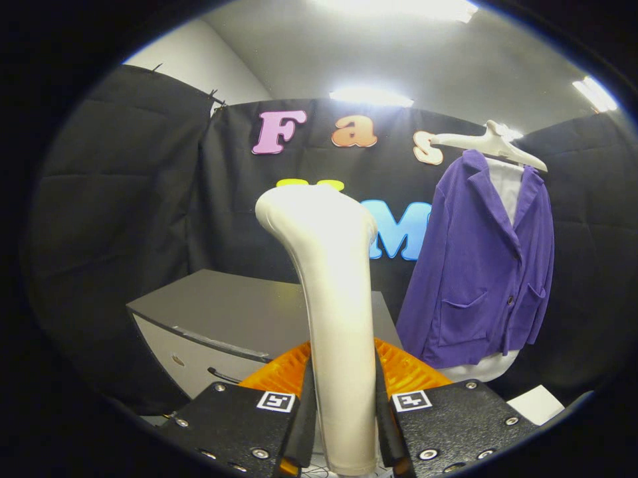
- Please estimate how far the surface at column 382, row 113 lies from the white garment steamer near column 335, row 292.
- around 1.212 m
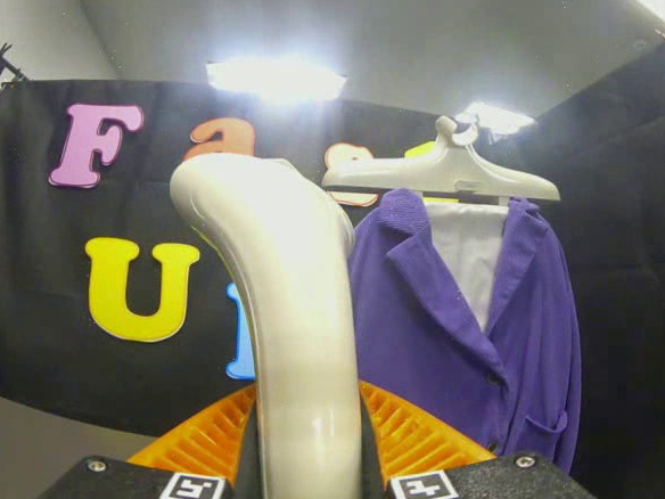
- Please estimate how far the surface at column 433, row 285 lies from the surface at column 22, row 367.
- around 1.025 m
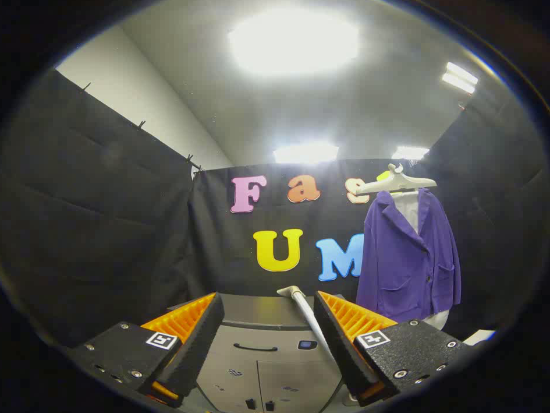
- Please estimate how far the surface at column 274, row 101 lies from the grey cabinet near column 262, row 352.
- around 2.290 m
